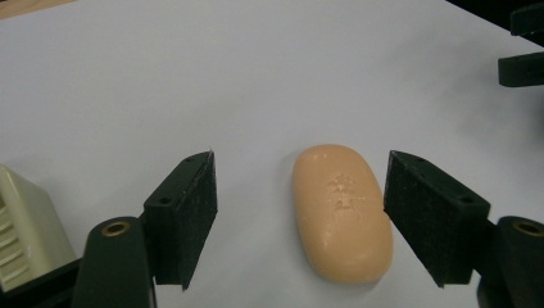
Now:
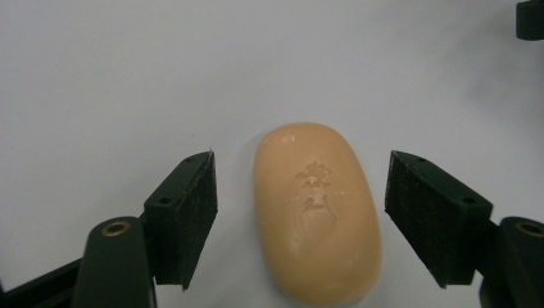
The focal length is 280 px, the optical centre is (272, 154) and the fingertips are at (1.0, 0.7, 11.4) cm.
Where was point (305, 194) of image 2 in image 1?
[336, 197]
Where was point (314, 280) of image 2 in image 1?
[343, 262]
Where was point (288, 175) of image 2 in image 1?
[321, 183]
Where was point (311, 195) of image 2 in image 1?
[340, 199]
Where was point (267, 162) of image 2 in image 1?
[304, 173]
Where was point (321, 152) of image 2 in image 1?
[346, 166]
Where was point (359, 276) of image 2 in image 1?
[377, 261]
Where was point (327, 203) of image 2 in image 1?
[353, 205]
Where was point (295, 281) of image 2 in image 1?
[328, 262]
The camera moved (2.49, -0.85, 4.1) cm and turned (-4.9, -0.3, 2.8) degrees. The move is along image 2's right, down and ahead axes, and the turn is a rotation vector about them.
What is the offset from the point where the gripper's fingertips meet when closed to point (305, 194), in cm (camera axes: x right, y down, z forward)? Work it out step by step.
In image 1: (336, 197)
Lens distortion: small
Corrected for the turn = (336, 197) rotated by (4.9, 0.3, -2.8) degrees = (338, 170)
Shift in x = 338 - 305 = 33 px
Pixels from centre = 338 - 272 = 66 px
Depth = (focal length * move right - pixels from centre * move ahead) / shift = (280 * 2.49 - 66 * 4.1) / 33 = (697.2 - 270.6) / 33 = 426.6 / 33 = 12.9 cm
Right of the camera = (x - centre x) * depth / focal length = (305 - 272) * 12.9 / 280 = 1.5 cm
Down from the camera = (y - centre y) * depth / focal length = (194 - 154) * 12.9 / 280 = 1.8 cm
Offset = (right, down, depth) - fingertips = (1.5, 1.8, 12.9) - (1.0, 0.7, 11.4) = (0.5, 1.1, 1.5) cm
Would closing now pinch that exact spot? maybe
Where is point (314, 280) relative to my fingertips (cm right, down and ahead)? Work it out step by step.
In image 1: (343, 262)
Lens distortion: small
Corrected for the turn = (343, 262) rotated by (4.9, 0.3, -2.8) degrees = (347, 232)
Shift in y = 232 - 280 = -48 px
Pixels from centre = 232 - 154 = 78 px
Depth = (focal length * move down - pixels from centre * move ahead) / shift = (280 * (-0.85) - 78 * 4.1) / (-48) = (-238 - 319.8) / (-48) = -557.8 / (-48) = 11.6 cm
Right of the camera = (x - centre x) * depth / focal length = (314 - 272) * 11.6 / 280 = 1.7 cm
Down from the camera = (y - centre y) * depth / focal length = (280 - 154) * 11.6 / 280 = 5.2 cm
Offset = (right, down, depth) - fingertips = (1.7, 5.2, 11.6) - (1.0, 0.7, 11.4) = (0.7, 4.5, 0.2) cm
Would closing now pinch that exact spot? no
